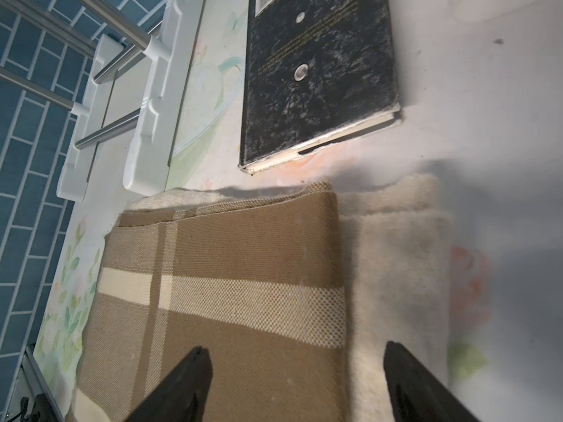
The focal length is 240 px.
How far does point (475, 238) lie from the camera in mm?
129

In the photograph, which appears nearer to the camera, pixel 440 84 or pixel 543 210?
pixel 543 210

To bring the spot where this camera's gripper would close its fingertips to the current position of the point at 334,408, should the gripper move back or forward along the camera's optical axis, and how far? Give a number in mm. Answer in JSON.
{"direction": "forward", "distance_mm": 33}

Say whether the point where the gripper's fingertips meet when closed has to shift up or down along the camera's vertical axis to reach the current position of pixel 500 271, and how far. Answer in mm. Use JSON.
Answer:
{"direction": "up", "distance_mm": 24}

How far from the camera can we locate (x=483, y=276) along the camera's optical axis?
123 millimetres

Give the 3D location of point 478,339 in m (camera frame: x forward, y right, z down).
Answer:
(0.118, 0.103, 0.063)

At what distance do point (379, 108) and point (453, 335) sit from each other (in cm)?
13.6

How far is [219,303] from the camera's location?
190 mm

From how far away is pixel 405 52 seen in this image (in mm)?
179

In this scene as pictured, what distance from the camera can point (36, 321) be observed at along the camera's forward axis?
61.3 centimetres

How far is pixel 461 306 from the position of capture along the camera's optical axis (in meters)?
0.13

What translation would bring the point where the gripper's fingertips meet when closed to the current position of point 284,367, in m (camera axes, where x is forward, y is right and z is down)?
(0.052, -0.002, 0.038)

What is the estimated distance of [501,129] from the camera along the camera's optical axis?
0.439ft

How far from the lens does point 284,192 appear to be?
0.715 ft

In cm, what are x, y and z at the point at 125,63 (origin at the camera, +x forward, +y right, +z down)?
(55.3, -34.8, -30.7)

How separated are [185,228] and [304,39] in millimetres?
202

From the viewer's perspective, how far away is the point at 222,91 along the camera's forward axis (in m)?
0.32

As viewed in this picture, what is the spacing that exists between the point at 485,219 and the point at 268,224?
13.2cm

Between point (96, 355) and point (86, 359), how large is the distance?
0.095 ft

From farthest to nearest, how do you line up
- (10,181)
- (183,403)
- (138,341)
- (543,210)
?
(10,181) > (138,341) > (543,210) > (183,403)

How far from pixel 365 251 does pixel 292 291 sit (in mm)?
52

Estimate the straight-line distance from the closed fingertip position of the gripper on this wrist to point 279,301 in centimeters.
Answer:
6.2

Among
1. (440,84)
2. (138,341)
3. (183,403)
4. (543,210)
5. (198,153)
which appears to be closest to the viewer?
(183,403)

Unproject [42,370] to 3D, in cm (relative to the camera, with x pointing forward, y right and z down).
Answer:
(50.0, -49.4, 30.7)

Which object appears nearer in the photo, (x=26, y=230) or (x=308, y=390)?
(x=308, y=390)

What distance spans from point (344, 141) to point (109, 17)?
1.097ft
